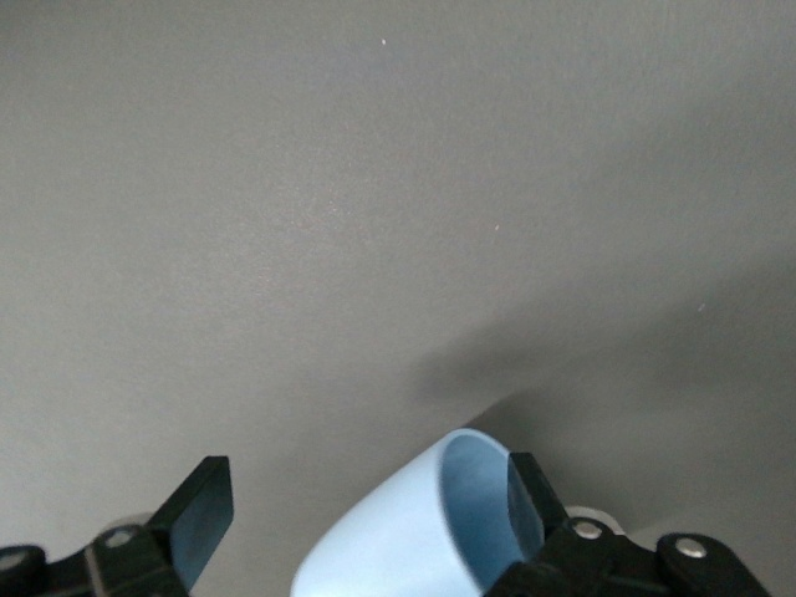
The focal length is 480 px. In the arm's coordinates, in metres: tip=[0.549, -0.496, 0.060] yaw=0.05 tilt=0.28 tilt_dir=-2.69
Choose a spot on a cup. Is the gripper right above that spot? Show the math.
Cup: at (398, 547)
Spot straight below the gripper: (417, 406)
Gap right in the picture ≈ 0.011 m (as if seen from straight overhead; perspective puts the point's pixel left of the landing spot)
Gap up in the picture ≈ -0.017 m
Picture right, in the arm's axes = (cos(yaw), sin(yaw)) = (cos(0.05), sin(0.05)) = (0.999, 0.050)
Picture up, in the arm's axes = (-sin(yaw), cos(yaw)) = (-0.050, 0.999)
Move = gap right · picture right + gap up · picture up = 0.011 · (0.999, 0.050) + (-0.017) · (-0.050, 0.999) = (0.012, -0.016) m
New position = tip + move = (0.549, -0.496) + (0.012, -0.016) = (0.561, -0.512) m
Length of the move = √(0.012² + (-0.016)²) = 0.02000 m
Lined up (within 0.02 m)? 0.02000 ≥ 0.02, so no
